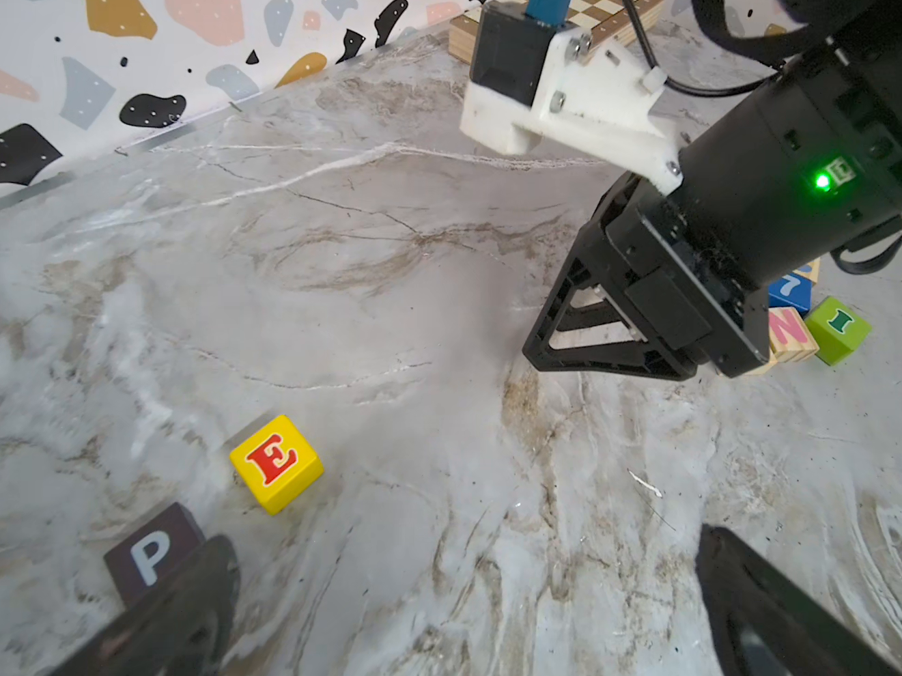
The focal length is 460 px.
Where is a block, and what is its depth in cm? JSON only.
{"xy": [277, 461], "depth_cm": 20.6}
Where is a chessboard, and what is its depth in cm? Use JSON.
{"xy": [596, 12], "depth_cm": 48.3}
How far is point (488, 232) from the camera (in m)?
0.328
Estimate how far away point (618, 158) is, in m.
0.170
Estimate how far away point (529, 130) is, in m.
0.177
